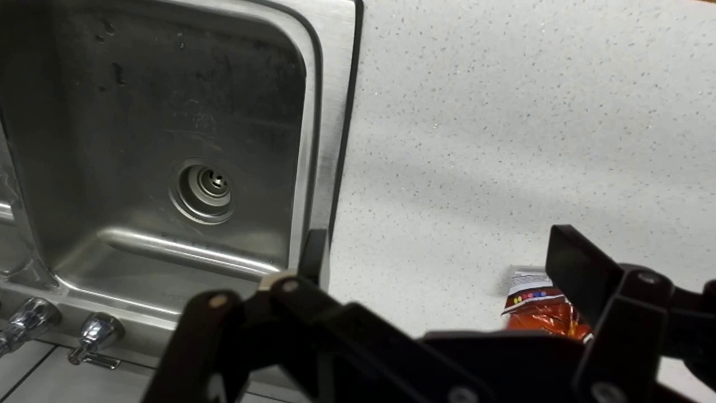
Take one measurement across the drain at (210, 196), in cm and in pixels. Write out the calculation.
True span ≈ 9.9 cm
Edge pixels: (177, 180), (233, 208)
Span in the image = √((233 - 177)² + (208 - 180)²) = 63 px
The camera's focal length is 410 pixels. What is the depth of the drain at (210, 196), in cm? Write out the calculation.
Depth = focal length × true span / span in the image = 410 × 9.9 / 63 = 64.4 cm
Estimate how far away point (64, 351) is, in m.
0.662
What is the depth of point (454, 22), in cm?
35.6
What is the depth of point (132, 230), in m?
0.678
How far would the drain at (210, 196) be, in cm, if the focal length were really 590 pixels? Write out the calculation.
Depth = focal length × true span / span in the image = 590 × 9.9 / 63 = 92.7 cm
